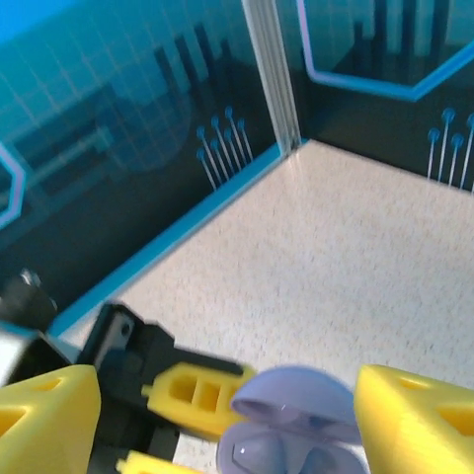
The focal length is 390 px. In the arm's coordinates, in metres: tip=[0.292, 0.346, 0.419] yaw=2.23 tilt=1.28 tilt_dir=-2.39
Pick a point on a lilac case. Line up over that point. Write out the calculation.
Lilac case: pixel (301, 425)
Where the gripper would land: (266, 445)
Offset right in the picture: about 0.012 m
Offset up in the picture: about 0.004 m
Picture right, in the arm's axes = (cos(yaw), sin(yaw)) = (cos(2.23), sin(2.23)) = (-0.612, 0.790)
Picture up, in the arm's axes = (-sin(yaw), cos(yaw)) = (-0.790, -0.612)
Move = offset right * picture right + offset up * picture up = 0.012 * (-0.612, 0.790) + 0.004 * (-0.790, -0.612) = (-0.011, 0.007) m
Target = tip + move = (0.292, 0.346) + (-0.011, 0.007) = (0.281, 0.353) m
Length of the move = sqrt((-0.011)^2 + 0.007^2) = 0.013 m
Already lined up (within 0.02 m)? 0.013 < 0.02, so yes
